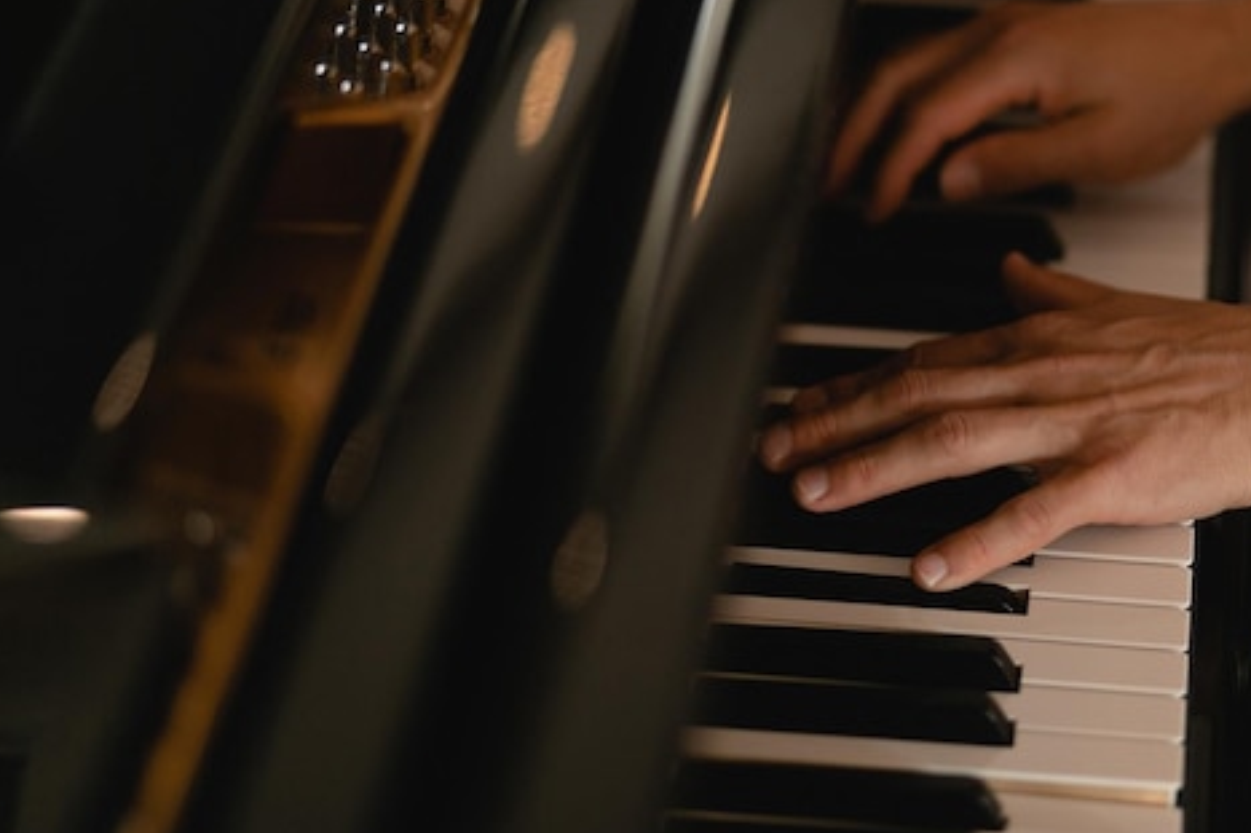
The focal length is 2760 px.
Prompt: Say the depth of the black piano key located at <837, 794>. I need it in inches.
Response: 30.3 inches

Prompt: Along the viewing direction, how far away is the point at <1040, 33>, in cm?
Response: 95.4 centimetres

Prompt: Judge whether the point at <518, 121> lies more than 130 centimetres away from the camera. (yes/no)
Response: no

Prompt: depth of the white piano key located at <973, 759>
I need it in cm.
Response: 77.9 centimetres

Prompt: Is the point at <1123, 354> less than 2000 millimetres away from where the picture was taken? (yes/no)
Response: yes

